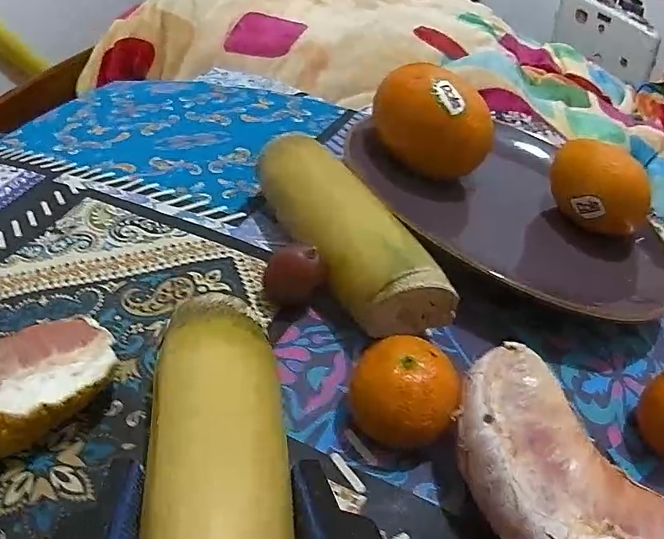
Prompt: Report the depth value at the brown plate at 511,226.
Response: 24.5 centimeters

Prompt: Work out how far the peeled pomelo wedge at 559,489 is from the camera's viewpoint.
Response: 11.5 centimeters

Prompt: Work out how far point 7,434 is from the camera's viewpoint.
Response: 10.6 centimeters

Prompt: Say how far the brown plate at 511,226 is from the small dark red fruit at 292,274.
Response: 13.4 centimeters

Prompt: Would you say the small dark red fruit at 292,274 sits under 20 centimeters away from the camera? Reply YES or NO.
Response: YES

